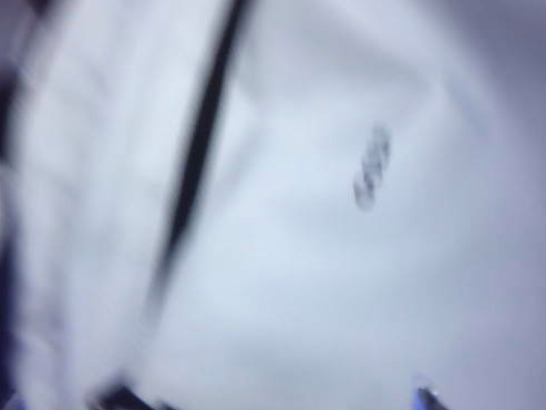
If I'm looking through this camera, how far away is pixel x=173, y=222 (inches)? Round it.
=> 7 inches.
If I'm looking through this camera, how far away is pixel x=287, y=36 (inches)? Round it.
=> 8 inches.
If I'm looking through this camera, how far away is pixel x=137, y=20 (inches)? Round it.
=> 8 inches.
If I'm looking through this camera, how far away is pixel x=16, y=45 (inches)? Round it.
=> 11 inches.
If I'm looking through this camera, how far away is pixel x=27, y=174 (inches)? Round it.
=> 7 inches.
If I'm looking through this camera, how far away is pixel x=137, y=118 (inches)? Round it.
=> 7 inches.
For the log: distance between pixel x=27, y=174 and pixel x=137, y=20 (inches)? Round it.
=> 3 inches.
What's the 3D distance pixel x=16, y=45 to pixel x=142, y=37 (inches)? Round it.
=> 5 inches.
